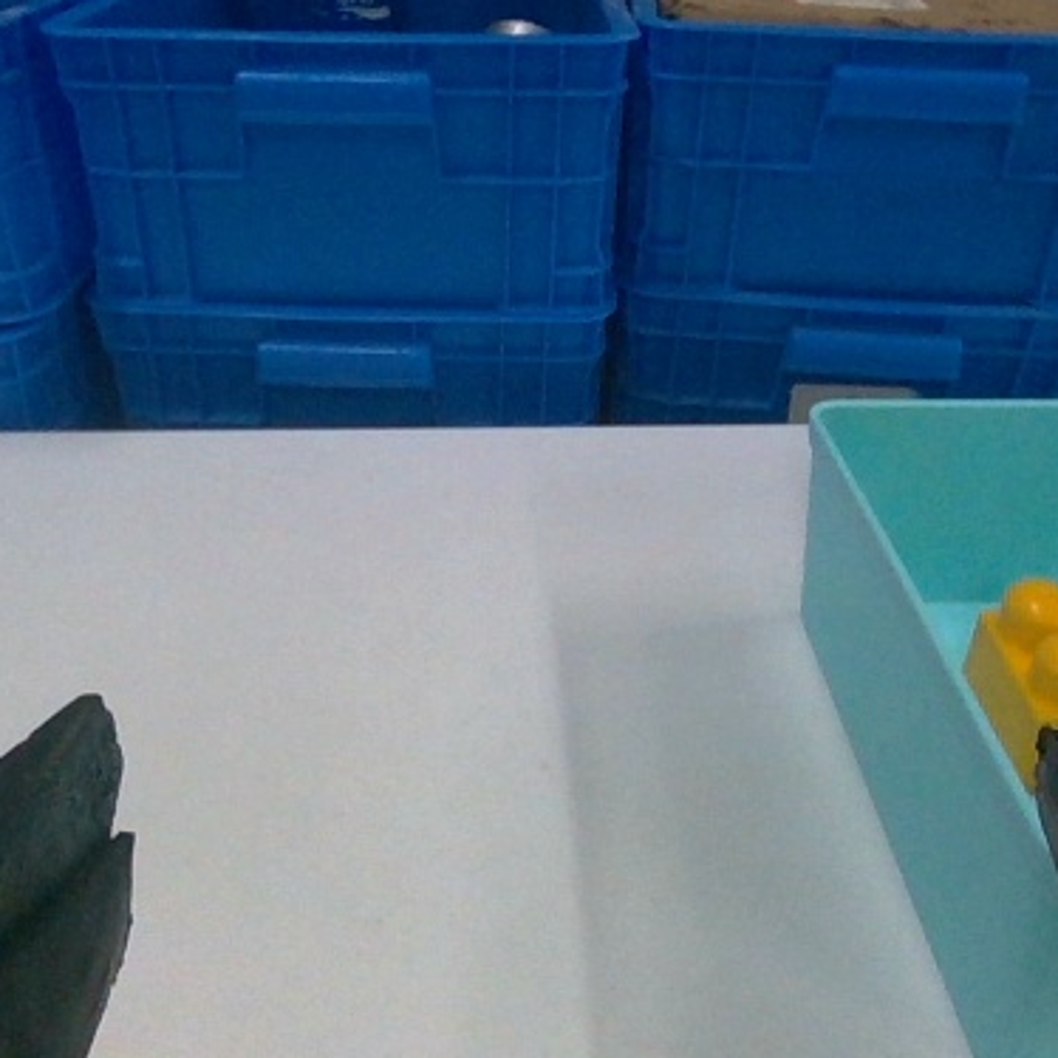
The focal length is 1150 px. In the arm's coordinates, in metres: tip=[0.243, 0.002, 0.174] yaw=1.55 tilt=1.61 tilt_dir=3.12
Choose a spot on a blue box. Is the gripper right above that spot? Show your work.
Blue box: pixel (867, 595)
Going straight down, the gripper lands: below the picture
Gap right in the picture: about 0.121 m
Gap up in the picture: about 0.248 m
Picture right, in the arm's axes = (cos(yaw), sin(yaw)) = (cos(1.55), sin(1.55)) = (0.021, 1.000)
Picture up, in the arm's axes = (-sin(yaw), cos(yaw)) = (-1.000, 0.021)
Move = gap right * picture right + gap up * picture up = 0.121 * (0.021, 1.000) + 0.248 * (-1.000, 0.021) = (-0.245, 0.126) m
Target = tip + move = (0.243, 0.002) + (-0.245, 0.126) = (-0.002, 0.128) m
Distance to move = sqrt((-0.245)^2 + 0.126^2) = 0.276 m
Lined up (within 0.02 m)? 0.276 >= 0.02, so no
